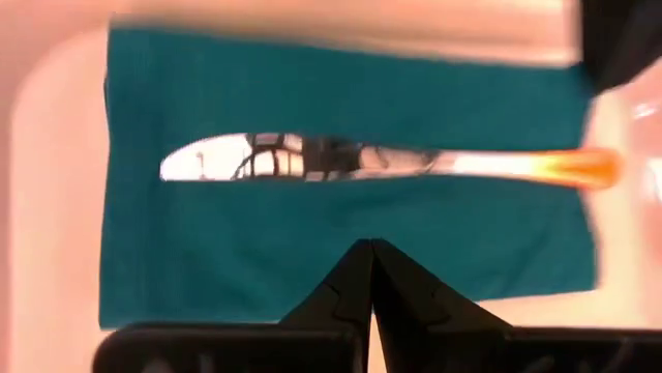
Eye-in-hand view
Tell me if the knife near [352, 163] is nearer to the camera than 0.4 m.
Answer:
yep
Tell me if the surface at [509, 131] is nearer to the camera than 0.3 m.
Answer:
yep
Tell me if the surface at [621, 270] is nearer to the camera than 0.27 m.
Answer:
yep
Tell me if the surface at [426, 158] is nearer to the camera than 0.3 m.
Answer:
yep
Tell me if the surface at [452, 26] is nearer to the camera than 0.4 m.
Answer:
yep
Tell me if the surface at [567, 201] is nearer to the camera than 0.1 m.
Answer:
nope
